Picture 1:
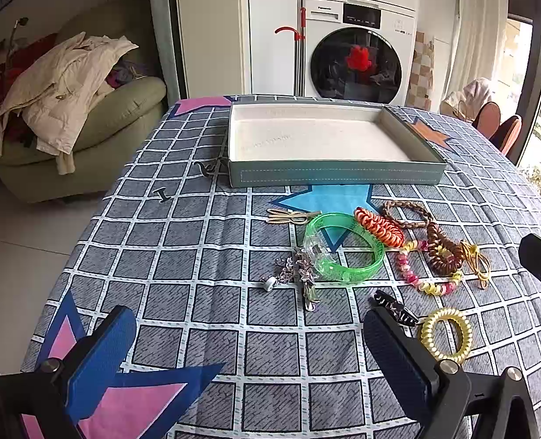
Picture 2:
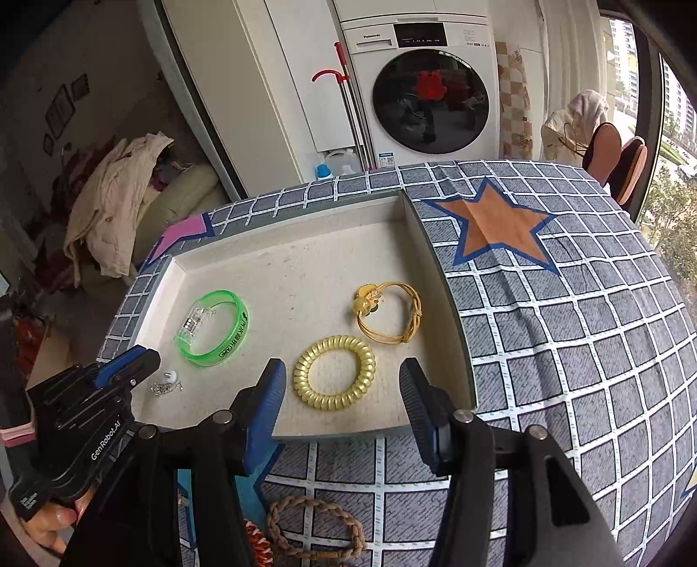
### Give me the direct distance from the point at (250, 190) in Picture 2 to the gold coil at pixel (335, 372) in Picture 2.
104.4 cm

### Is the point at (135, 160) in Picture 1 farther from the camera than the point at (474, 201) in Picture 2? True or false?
true

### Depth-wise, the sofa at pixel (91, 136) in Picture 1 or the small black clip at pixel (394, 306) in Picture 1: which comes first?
the small black clip

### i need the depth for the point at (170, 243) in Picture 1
25.0 cm

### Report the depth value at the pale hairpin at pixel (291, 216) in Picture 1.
27.3 cm

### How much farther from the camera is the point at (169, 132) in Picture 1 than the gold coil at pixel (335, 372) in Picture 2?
25.5 cm

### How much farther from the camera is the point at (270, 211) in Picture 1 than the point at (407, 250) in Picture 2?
4.3 cm

